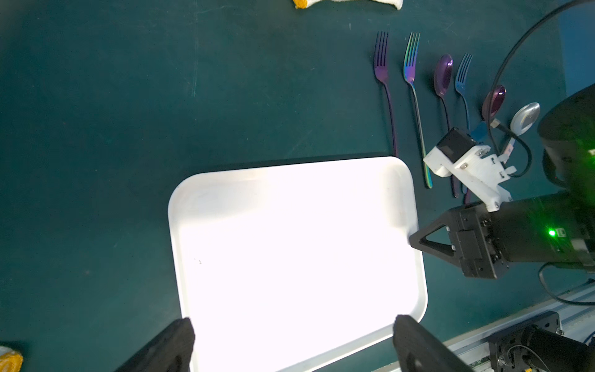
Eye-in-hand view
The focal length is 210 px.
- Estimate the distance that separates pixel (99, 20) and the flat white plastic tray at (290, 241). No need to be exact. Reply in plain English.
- ~272 mm
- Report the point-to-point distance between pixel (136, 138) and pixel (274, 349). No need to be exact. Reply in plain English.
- ~254 mm
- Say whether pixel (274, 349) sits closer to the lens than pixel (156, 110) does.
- no
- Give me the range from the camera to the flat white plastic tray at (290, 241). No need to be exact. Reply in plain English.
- 246 mm, roughly.
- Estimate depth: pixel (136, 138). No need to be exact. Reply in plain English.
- It's 200 mm away.
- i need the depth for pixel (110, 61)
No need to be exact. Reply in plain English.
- The camera is 195 mm from pixel (110, 61).
